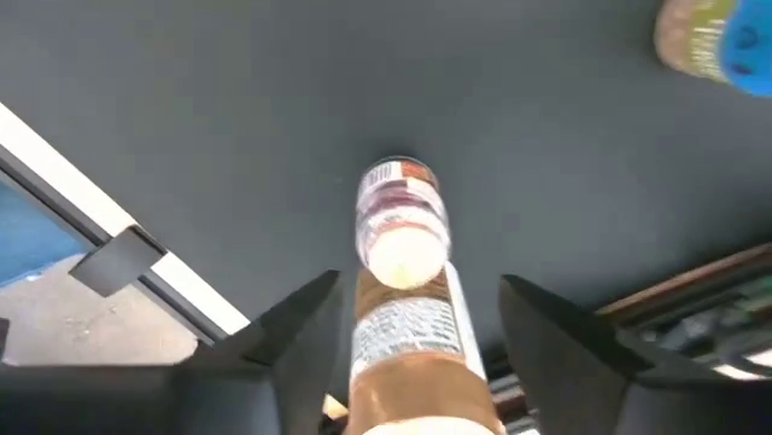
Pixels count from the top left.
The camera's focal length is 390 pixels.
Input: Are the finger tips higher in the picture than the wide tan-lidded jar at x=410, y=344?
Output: Yes.
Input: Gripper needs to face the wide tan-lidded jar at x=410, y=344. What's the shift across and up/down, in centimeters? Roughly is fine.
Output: To center the wide tan-lidded jar at x=410, y=344 on the tool axis, the gripper moves 0 centimeters left and 4 centimeters down.
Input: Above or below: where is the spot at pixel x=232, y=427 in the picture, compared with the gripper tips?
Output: The spot at pixel x=232, y=427 appears below the gripper tips in the picture.
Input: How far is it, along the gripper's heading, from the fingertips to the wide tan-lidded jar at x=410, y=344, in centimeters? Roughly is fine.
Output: Depth-wise, along the approach, the wide tan-lidded jar at x=410, y=344 lies in front of the fingers by 2 centimeters.
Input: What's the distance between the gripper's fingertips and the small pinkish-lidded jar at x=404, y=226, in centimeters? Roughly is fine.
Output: The straight-line distance between the gripper tips and the small pinkish-lidded jar at x=404, y=226 is 5 centimeters.
